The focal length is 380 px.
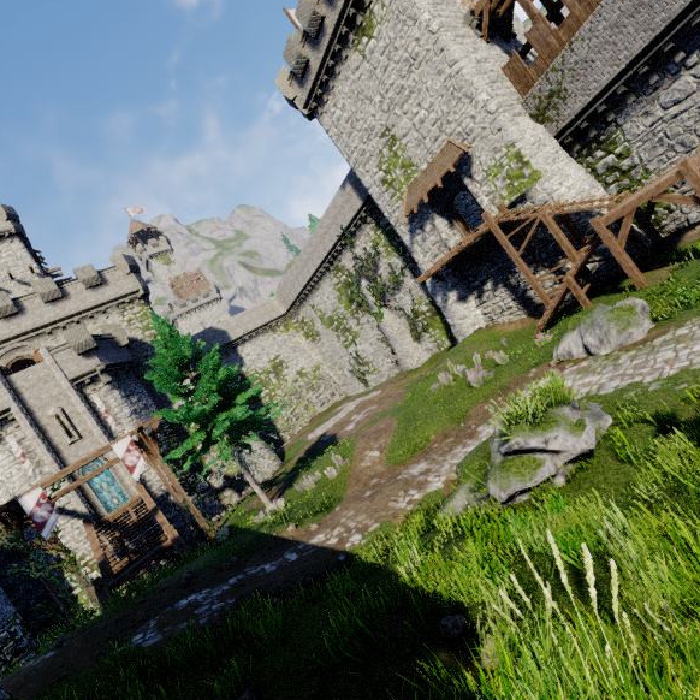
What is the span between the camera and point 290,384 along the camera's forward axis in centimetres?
4659

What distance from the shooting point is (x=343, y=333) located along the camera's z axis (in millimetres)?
42809

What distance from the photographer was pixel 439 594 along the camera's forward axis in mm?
5011

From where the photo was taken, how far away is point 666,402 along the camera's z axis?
25.3 feet

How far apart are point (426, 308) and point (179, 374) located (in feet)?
67.1

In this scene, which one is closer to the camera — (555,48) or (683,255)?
(683,255)

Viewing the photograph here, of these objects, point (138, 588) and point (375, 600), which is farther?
point (138, 588)

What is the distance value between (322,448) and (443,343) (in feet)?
43.6

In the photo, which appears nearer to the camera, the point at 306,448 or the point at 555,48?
the point at 555,48

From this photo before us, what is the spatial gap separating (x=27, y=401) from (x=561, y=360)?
1234 inches

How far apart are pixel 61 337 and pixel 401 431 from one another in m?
28.9

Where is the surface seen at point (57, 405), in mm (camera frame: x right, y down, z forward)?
(-19615, 3757, 26388)

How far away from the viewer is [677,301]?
11.0 m

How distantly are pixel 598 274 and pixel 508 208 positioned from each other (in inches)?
243

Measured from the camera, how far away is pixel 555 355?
14392mm

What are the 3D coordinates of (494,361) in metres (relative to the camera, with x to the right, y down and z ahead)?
(7.30, 0.58, 19.13)

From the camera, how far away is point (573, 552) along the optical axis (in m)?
4.80

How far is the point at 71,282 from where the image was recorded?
106ft

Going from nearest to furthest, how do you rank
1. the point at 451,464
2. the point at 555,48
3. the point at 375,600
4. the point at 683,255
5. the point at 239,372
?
1. the point at 375,600
2. the point at 451,464
3. the point at 683,255
4. the point at 555,48
5. the point at 239,372

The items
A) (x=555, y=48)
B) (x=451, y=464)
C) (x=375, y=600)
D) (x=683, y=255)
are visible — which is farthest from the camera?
(x=555, y=48)

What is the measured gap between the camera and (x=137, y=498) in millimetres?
23579

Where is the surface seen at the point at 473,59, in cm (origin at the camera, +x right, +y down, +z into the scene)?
(624, -1462, 1917)

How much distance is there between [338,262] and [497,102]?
20.9 meters
